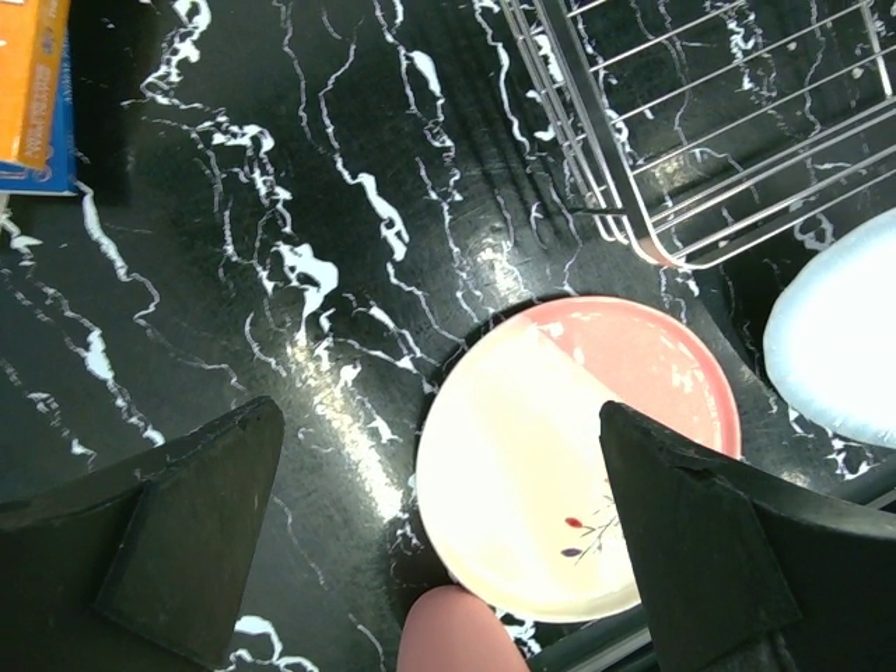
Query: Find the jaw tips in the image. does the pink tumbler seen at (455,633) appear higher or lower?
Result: lower
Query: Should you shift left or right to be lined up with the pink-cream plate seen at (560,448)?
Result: right
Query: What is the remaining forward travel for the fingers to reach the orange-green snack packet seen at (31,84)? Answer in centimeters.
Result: approximately 15.1 cm
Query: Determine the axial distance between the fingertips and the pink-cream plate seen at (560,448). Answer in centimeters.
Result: approximately 8.7 cm
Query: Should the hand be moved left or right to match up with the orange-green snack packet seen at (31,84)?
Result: left
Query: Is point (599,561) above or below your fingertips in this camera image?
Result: below
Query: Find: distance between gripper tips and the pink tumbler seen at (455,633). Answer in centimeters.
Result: approximately 18.5 cm
